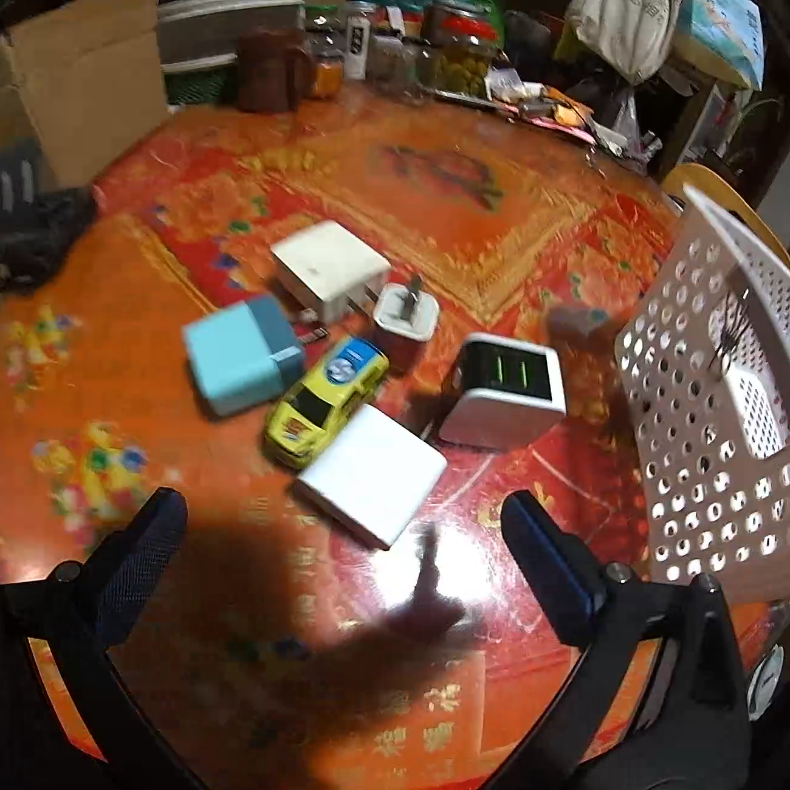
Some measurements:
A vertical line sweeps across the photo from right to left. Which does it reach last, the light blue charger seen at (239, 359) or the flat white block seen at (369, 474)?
the light blue charger

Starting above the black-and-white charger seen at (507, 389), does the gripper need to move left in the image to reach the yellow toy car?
yes

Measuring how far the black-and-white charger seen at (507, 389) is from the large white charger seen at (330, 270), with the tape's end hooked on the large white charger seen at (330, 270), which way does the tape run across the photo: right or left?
right

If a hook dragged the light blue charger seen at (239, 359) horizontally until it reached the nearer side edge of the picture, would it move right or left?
left

